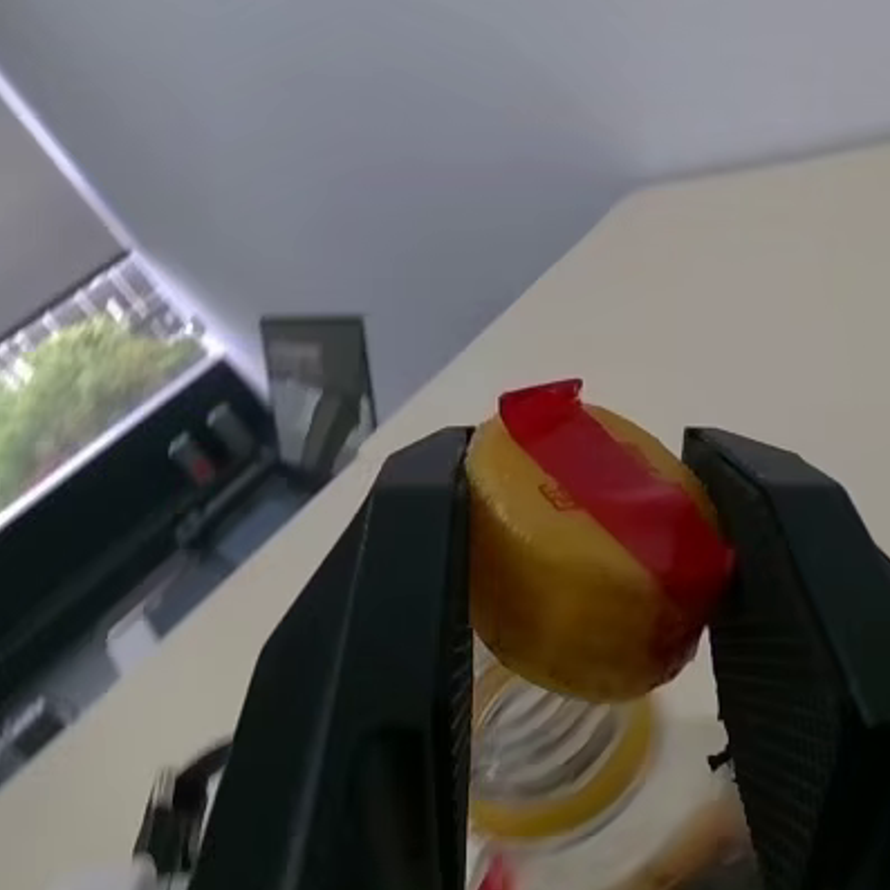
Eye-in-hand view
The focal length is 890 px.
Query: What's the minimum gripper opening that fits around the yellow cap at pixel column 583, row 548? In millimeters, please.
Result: 27 mm
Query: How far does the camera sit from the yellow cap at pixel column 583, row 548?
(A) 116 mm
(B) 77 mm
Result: B
